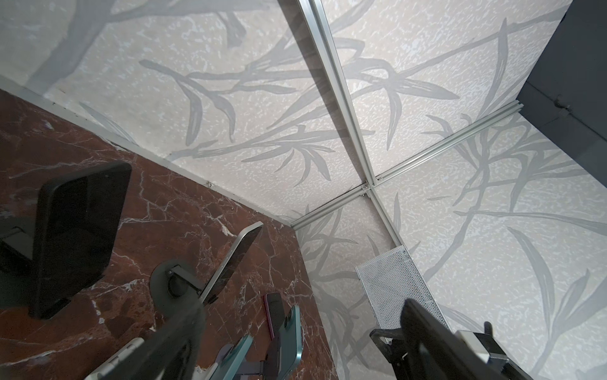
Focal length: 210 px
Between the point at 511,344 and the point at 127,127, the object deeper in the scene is the point at 511,344.
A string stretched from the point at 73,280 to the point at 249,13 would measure 0.385 metres.
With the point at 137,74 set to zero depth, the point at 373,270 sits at 0.396 metres.
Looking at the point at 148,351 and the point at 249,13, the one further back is the point at 249,13.
